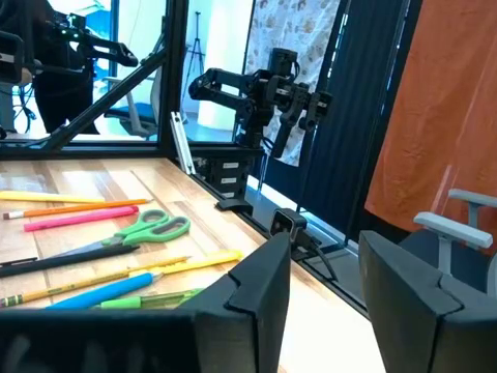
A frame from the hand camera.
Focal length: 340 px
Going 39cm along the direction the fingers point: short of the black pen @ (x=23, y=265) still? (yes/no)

No.

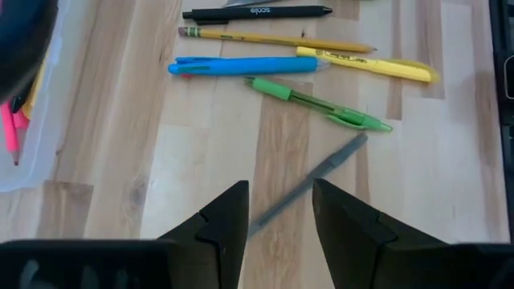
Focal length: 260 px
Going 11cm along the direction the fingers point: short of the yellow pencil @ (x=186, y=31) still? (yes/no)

Yes.

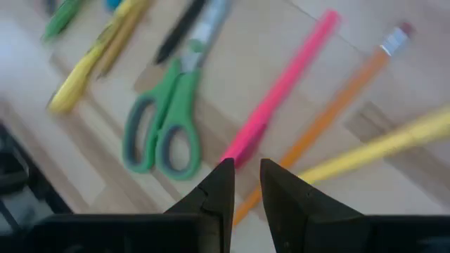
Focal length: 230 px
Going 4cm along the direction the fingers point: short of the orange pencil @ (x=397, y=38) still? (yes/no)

Yes.

